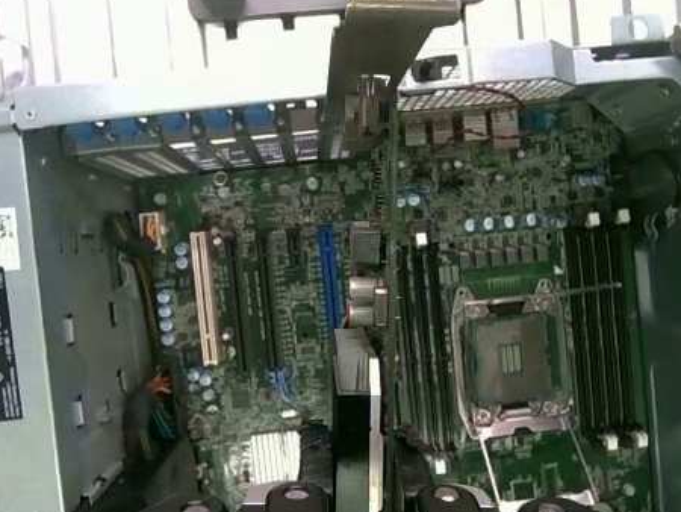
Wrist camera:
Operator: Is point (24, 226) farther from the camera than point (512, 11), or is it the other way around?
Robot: point (512, 11)
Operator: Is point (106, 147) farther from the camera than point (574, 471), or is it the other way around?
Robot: point (574, 471)
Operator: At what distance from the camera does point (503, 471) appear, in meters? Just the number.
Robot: 0.401
